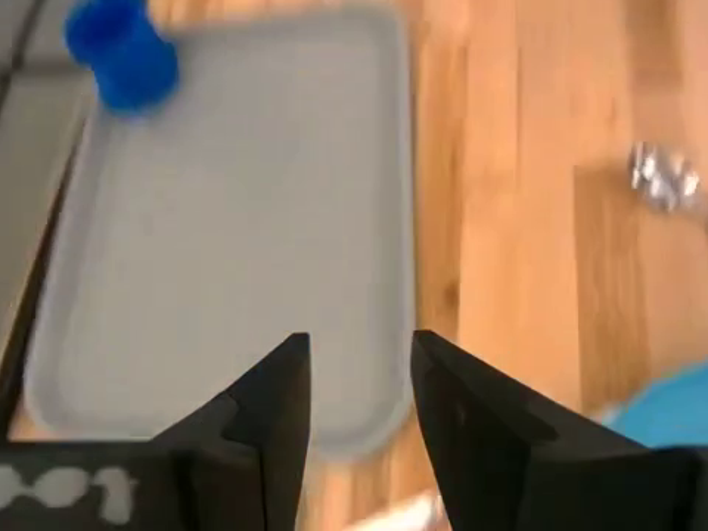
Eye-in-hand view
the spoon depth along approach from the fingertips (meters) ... 0.29
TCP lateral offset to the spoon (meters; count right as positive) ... +0.27
